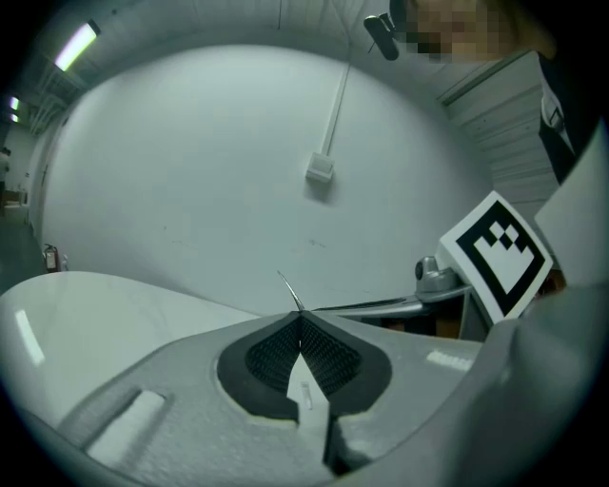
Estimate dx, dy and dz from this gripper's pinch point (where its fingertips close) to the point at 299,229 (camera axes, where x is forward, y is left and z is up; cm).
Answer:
(40.0, 2.3, 9.7)

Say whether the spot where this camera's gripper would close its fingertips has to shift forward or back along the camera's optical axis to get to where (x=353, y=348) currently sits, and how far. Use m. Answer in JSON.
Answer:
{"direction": "back", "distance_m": 0.054}

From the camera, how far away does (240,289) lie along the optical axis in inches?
19.18

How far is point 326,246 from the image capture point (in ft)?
1.73

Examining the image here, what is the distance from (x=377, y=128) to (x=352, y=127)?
14.4 cm

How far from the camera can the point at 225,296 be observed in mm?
479

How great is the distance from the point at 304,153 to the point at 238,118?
1.067 feet

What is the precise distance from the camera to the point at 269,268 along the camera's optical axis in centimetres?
50.0

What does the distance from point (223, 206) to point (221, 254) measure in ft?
0.56

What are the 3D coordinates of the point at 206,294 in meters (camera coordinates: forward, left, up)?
(0.469, 0.366, -0.200)

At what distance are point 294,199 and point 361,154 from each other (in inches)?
13.99

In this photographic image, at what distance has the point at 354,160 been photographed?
0.53m

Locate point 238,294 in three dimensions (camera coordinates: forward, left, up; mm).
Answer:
(487, 240, -194)

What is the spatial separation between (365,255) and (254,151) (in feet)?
1.94

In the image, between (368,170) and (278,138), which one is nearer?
(278,138)

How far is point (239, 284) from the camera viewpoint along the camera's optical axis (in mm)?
486

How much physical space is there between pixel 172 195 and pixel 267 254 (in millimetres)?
453

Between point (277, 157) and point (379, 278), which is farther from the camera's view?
point (379, 278)

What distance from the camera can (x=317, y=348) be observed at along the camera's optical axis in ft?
0.27

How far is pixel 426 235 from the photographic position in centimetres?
60.9

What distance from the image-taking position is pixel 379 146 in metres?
0.55

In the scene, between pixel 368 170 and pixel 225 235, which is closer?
pixel 225 235

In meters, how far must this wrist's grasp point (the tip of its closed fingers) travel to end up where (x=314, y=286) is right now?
0.43

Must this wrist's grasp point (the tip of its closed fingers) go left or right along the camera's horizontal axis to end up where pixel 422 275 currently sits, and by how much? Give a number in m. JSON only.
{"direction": "right", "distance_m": 0.098}

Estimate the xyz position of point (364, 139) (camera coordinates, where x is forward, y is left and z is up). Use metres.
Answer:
(0.537, -0.274, 0.460)
